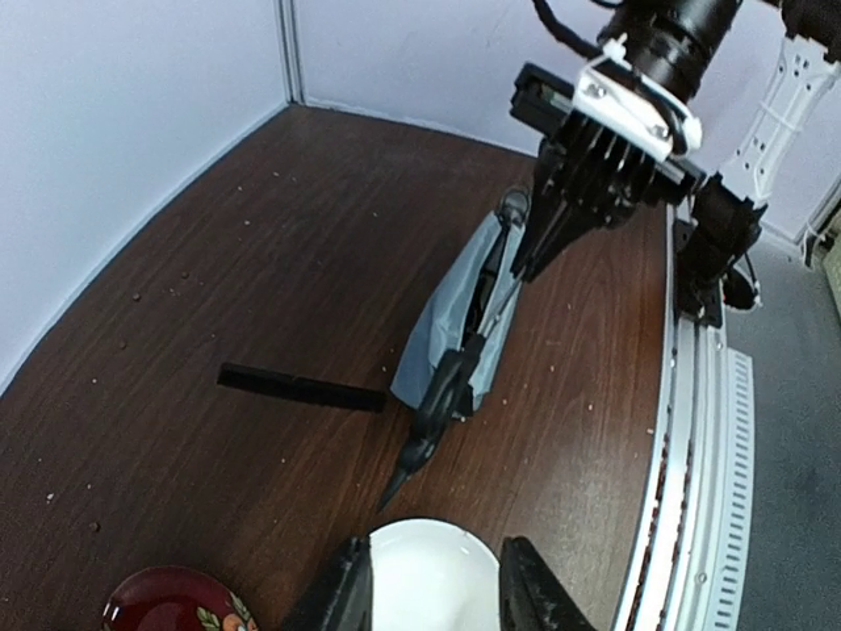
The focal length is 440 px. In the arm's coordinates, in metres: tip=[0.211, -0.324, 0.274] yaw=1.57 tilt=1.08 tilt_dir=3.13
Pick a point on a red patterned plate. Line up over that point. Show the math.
Red patterned plate: pixel (162, 598)
Spot straight below the gripper: (425, 601)
Gap right in the image ≈ -0.218 m
Gap up in the image ≈ -0.027 m
Image right, in the arm's axes = (cos(yaw), sin(yaw)) = (cos(1.57), sin(1.57)) = (0.001, 1.000)
Image up, in the arm's axes = (-sin(yaw), cos(yaw)) = (-1.000, 0.001)
Move = gap right × image right + gap up × image up = -0.218 × (0.001, 1.000) + (-0.027) × (-1.000, 0.001) = (0.027, -0.218) m
New position = tip + move = (0.211, -0.324) + (0.027, -0.218) = (0.238, -0.542) m
Length of the move = √(0.027² + (-0.218)²) = 0.220 m
Lined up before moving (within 0.02 m)? 0.220 ≥ 0.02, so no
